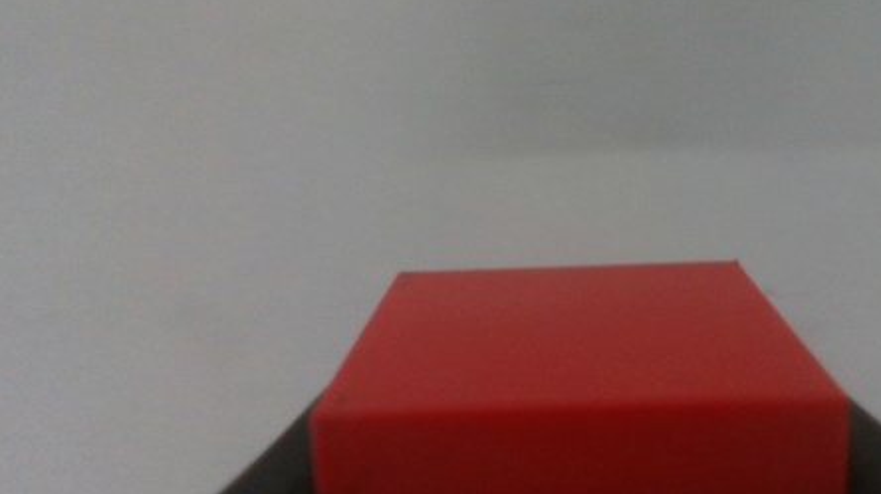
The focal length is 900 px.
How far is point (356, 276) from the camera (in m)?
0.197
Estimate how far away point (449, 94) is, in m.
0.194
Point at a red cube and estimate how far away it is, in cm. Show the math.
Position in the image: (580, 417)
Edge pixels: (312, 418), (846, 418)
Size in pixels = 846 - 312 = 534 px
Real size ≈ 5.8 cm
Distance from the camera = focal length * real size / size in pixels = 900 * 5.8 / 534 = 9.8 cm
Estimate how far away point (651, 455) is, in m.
0.100
